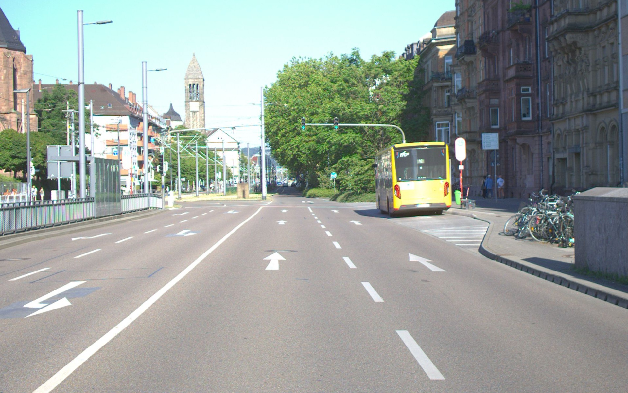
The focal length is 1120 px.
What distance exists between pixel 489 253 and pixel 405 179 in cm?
2327

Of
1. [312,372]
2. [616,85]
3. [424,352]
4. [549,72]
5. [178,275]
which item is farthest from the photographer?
[549,72]

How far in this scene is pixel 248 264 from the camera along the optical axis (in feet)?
70.8

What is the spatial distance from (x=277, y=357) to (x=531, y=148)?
6885 centimetres

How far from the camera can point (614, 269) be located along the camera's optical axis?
56.0ft

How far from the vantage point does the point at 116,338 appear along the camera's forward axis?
37.4ft

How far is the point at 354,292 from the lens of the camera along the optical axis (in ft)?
53.7

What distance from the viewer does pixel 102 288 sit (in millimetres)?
17418

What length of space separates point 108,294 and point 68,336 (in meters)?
4.60

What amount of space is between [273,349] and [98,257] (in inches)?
606

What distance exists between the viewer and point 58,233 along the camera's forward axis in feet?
122

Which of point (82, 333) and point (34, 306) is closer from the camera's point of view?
point (82, 333)

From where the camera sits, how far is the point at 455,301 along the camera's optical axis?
604 inches

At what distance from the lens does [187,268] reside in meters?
20.9

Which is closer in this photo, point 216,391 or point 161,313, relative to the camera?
point 216,391

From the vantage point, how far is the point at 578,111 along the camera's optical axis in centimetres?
6188

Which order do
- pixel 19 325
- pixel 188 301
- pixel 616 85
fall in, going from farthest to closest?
pixel 616 85 > pixel 188 301 > pixel 19 325

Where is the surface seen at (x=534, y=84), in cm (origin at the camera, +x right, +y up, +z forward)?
(1409, 681, 7100)

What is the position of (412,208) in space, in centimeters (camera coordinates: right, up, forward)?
(440, -67, 4891)

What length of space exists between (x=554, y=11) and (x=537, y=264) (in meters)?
50.5

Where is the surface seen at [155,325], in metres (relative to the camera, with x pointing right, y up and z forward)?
(-1.74, -1.46, 12.47)

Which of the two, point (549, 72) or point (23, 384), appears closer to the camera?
point (23, 384)

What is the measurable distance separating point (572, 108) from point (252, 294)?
51544mm
